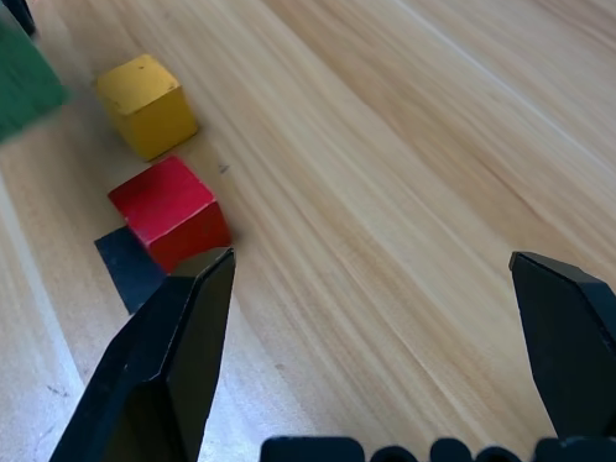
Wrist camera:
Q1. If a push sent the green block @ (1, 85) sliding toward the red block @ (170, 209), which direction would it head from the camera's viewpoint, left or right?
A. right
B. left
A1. A

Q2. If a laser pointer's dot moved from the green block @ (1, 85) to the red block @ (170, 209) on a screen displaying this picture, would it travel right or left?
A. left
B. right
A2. B

